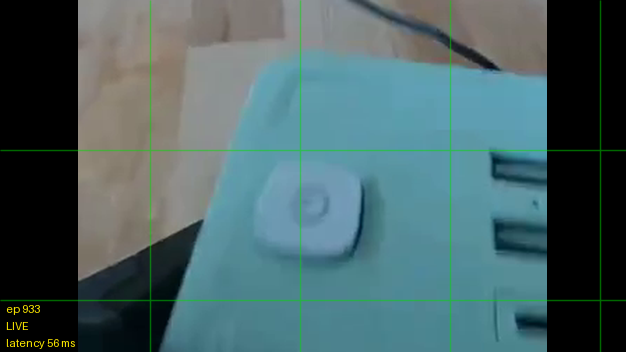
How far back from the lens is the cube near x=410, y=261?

62 millimeters

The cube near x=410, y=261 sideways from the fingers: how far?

5 millimeters left

